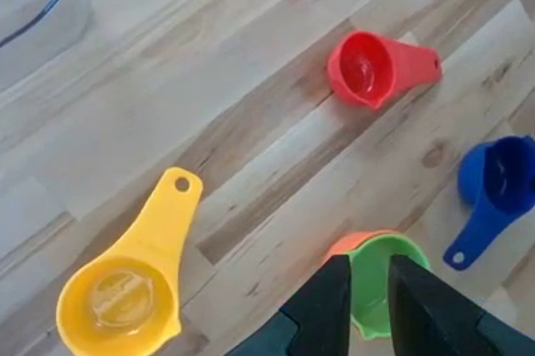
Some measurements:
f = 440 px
Is the green cup seen at (387,244) still farther away than 9 centimeters along the line the tool tip is pointing? Return a boolean.
Answer: True
I need the approach-axis distance from the fingertips to the yellow cup seen at (119,293). Report lengths in centimetres.
Answer: Approximately 17.8 centimeters.
For pointing straight at the yellow cup seen at (119,293), is the needed shift up or down in the camera frame?
Answer: Down, in its own frame.
sideways + vertical offset from gripper axis to the red plastic cup seen at (378,66)
Report lengths in centimetres.
Answer: Move 2.8 centimeters right and 3.2 centimeters up to align with the red plastic cup seen at (378,66).
Are you pointing at the green cup seen at (387,244) closely enough that the miss is under 5 centimeters? Return a boolean.
Answer: False
